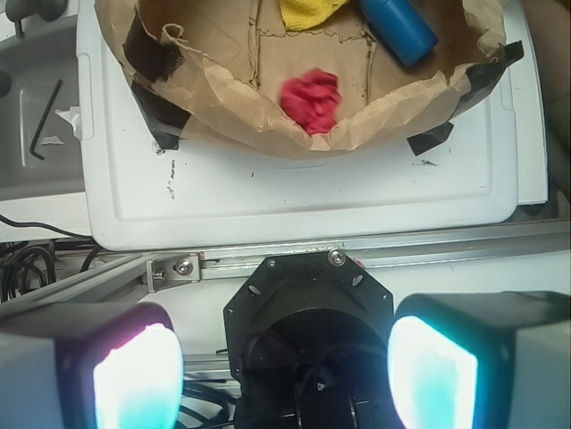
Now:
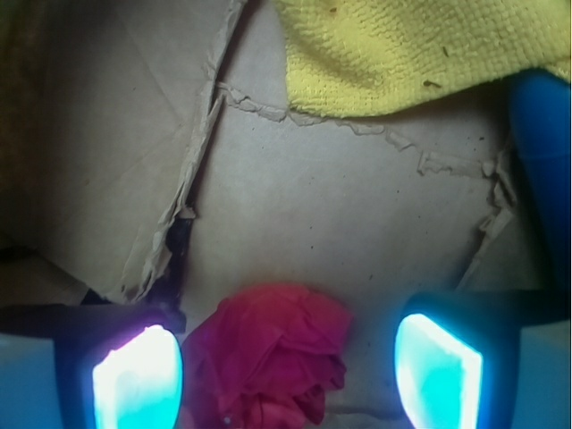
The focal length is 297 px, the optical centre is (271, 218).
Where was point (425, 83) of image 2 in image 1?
[332, 5]
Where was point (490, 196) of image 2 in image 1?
[367, 42]
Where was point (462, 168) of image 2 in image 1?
[354, 36]
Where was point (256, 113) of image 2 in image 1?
[273, 35]
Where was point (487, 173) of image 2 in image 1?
[363, 34]
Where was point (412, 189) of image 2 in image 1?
[340, 49]
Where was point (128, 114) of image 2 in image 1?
[215, 50]
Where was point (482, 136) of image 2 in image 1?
[357, 24]
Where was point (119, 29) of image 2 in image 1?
[201, 16]
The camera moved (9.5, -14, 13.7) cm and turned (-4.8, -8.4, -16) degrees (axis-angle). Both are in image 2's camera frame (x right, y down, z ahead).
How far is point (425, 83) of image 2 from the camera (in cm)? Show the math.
Same point in image 1: (332, 5)
Lens distortion: too large to triangulate
Estimated depth ≈ 8.1 cm
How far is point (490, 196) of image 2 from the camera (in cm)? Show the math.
Same point in image 1: (367, 42)
Lens distortion: too large to triangulate
Estimated depth ≈ 9.6 cm
